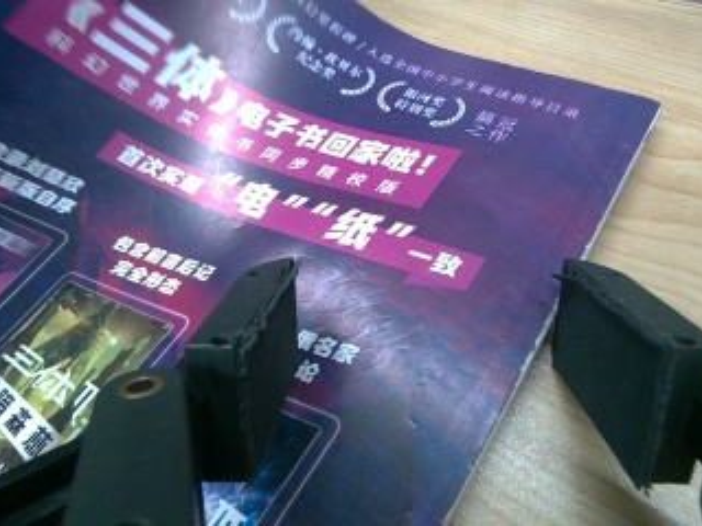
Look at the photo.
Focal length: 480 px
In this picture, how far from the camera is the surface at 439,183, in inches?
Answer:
5.0 in
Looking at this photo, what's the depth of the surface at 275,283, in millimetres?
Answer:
85 mm
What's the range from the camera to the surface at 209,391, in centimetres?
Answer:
6.7 cm
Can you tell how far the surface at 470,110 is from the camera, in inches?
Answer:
5.4 in
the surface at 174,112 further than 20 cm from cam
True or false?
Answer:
false
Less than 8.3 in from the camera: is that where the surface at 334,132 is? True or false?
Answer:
true
